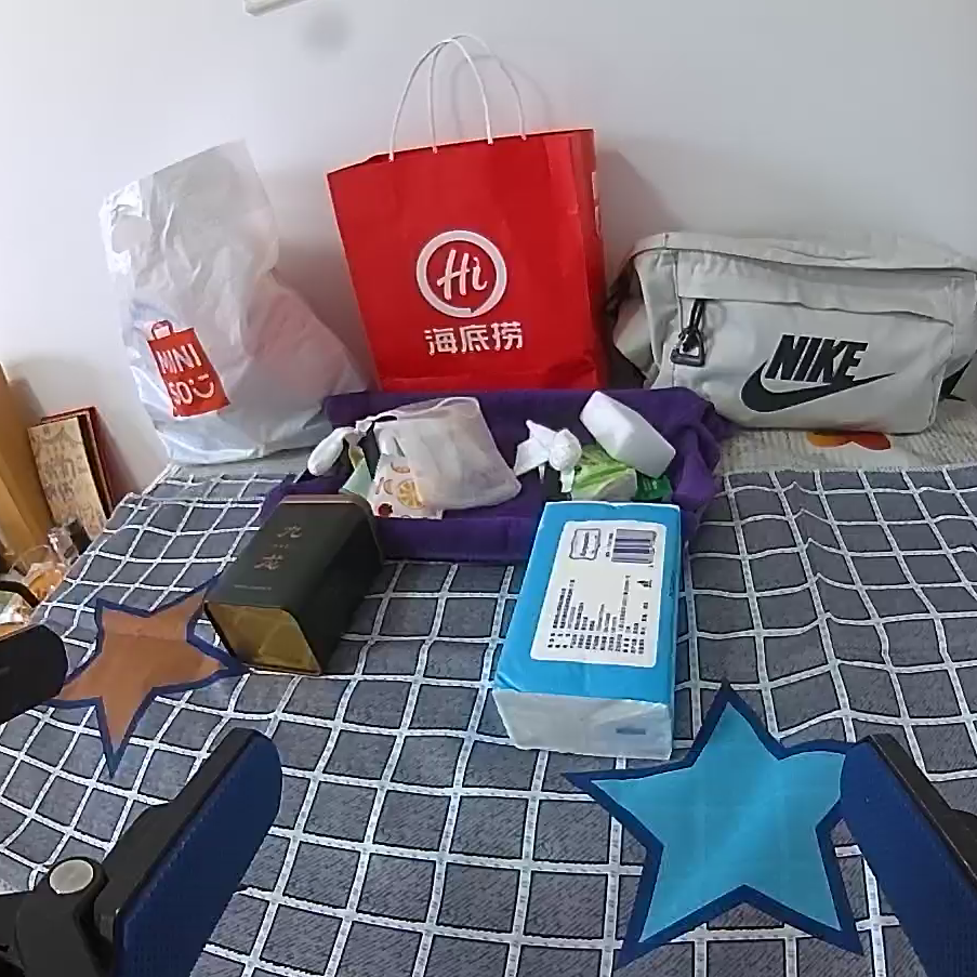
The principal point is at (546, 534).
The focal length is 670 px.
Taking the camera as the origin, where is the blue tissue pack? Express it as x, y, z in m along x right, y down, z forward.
(0.013, 0.054, 0.336)
